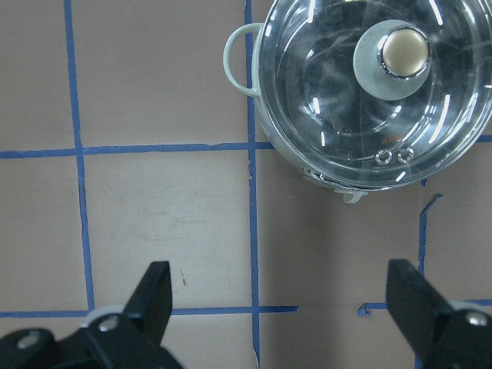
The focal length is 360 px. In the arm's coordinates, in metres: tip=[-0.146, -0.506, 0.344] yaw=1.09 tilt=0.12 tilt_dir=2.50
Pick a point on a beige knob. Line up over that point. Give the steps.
Beige knob: pixel (405, 48)
Going straight down, the gripper lands at: (261, 189)
Gap right in the picture ≈ 0.113 m
Gap up in the picture ≈ 0.133 m
Picture right, in the arm's axes = (cos(yaw), sin(yaw)) = (cos(1.09), sin(1.09)) = (0.462, 0.887)
Picture up, in the arm's axes = (-sin(yaw), cos(yaw)) = (-0.887, 0.462)
Move = gap right × picture right + gap up × picture up = 0.113 × (0.462, 0.887) + 0.133 × (-0.887, 0.462) = (-0.066, 0.162) m
New position = tip + move = (-0.146, -0.506) + (-0.066, 0.162) = (-0.212, -0.344) m
Length of the move = √((-0.066)² + 0.162²) = 0.175 m
Lined up already (within 0.02 m)? 0.175 ≥ 0.02, so no
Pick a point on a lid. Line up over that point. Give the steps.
Lid: pixel (377, 88)
Going straight down, the gripper lands at: (261, 189)
Gap right in the picture ≈ 0.097 m
Gap up in the picture ≈ 0.106 m
Picture right, in the arm's axes = (cos(yaw), sin(yaw)) = (cos(1.09), sin(1.09)) = (0.462, 0.887)
Picture up, in the arm's axes = (-sin(yaw), cos(yaw)) = (-0.887, 0.462)
Move = gap right × picture right + gap up × picture up = 0.097 × (0.462, 0.887) + 0.106 × (-0.887, 0.462) = (-0.049, 0.135) m
New position = tip + move = (-0.146, -0.506) + (-0.049, 0.135) = (-0.195, -0.371) m
Length of the move = √((-0.049)² + 0.135²) = 0.144 m
Lined up already (within 0.02 m)? 0.144 ≥ 0.02, so no
